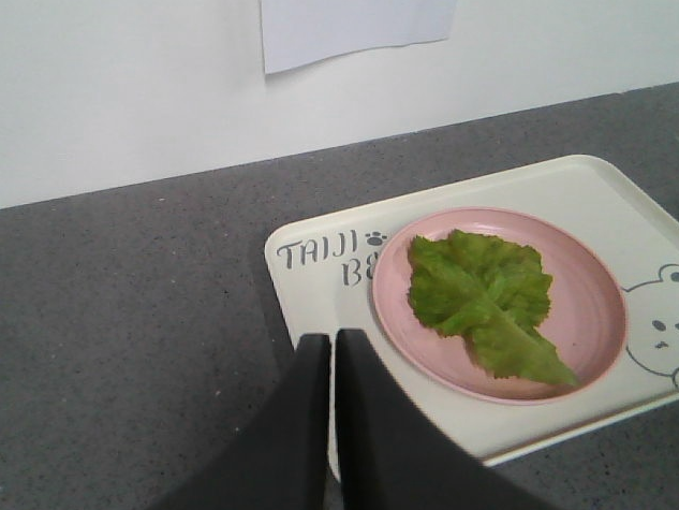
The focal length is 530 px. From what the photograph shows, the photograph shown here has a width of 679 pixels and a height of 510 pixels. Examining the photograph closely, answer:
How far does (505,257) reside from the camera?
468mm

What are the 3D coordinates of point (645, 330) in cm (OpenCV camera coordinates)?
(24.6, 6.0, 43.8)

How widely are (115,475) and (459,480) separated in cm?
37.1

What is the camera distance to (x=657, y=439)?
38.1 cm

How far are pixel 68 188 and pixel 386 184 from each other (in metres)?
0.343

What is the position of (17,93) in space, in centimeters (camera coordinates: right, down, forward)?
(-29.4, -14.7, 47.6)

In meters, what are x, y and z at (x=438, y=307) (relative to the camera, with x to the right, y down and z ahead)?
(0.080, 0.043, 0.435)

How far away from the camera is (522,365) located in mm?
381

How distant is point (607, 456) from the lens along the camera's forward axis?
0.373 metres

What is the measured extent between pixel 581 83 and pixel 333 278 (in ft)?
1.394

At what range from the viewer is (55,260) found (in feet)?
1.666

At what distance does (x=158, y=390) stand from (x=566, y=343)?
0.321 metres

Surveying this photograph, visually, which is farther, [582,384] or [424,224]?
[424,224]

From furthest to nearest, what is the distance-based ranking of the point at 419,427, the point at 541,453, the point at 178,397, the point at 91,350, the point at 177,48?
the point at 177,48
the point at 91,350
the point at 178,397
the point at 541,453
the point at 419,427

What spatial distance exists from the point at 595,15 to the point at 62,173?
60.5 cm

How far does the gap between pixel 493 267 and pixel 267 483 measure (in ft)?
1.340

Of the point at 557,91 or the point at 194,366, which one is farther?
the point at 557,91

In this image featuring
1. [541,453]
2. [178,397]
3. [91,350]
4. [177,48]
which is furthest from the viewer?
[177,48]

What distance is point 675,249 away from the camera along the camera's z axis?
49.8cm

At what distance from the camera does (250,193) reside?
56.8 cm

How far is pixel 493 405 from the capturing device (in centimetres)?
39.5

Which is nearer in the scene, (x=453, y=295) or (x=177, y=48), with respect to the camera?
(x=453, y=295)

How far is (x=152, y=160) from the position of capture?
22.40 inches
